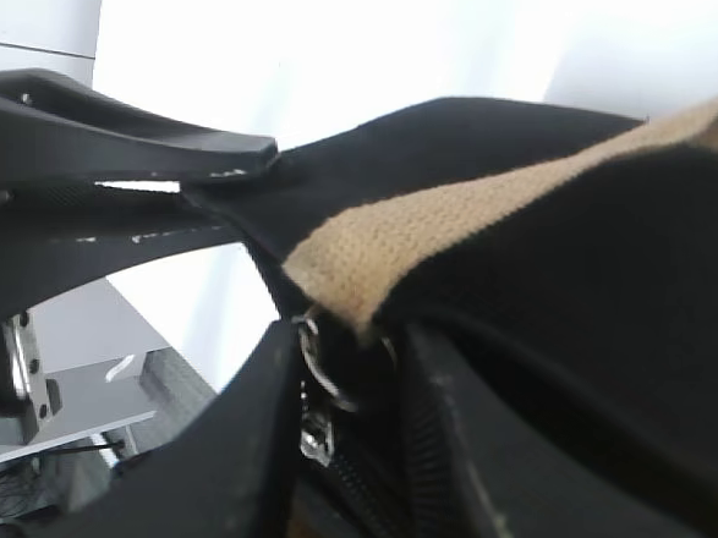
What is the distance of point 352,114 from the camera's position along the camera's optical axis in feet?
1.094

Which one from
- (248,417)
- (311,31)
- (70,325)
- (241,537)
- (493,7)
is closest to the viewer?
(241,537)

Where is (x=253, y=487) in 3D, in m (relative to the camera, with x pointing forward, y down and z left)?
(0.068, 0.024, 0.012)

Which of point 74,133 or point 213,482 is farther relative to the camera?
point 74,133

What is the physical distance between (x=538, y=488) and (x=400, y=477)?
0.174 feet

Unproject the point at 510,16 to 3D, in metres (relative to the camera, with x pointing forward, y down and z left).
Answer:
(0.261, -0.111, -0.067)

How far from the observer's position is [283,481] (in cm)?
9.2

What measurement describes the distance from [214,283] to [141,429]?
6.600 feet

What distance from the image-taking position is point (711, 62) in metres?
0.212

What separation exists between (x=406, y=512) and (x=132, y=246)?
3.66 inches

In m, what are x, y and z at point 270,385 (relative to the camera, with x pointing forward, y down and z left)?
(0.092, 0.018, 0.013)

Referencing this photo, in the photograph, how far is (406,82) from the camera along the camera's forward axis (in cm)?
30.4

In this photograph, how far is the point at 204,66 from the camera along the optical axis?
0.424 meters

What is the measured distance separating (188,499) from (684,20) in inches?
9.19

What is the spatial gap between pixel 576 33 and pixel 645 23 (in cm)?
2.7

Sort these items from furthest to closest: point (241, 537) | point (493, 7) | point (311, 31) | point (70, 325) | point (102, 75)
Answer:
point (70, 325) → point (102, 75) → point (311, 31) → point (493, 7) → point (241, 537)

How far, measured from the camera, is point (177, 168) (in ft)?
0.453

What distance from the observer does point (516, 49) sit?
261 mm

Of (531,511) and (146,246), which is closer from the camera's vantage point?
(531,511)

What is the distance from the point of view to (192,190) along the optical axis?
0.469ft

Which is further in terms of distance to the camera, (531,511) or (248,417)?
(248,417)

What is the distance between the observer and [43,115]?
13.3 cm

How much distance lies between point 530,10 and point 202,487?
24.8 cm
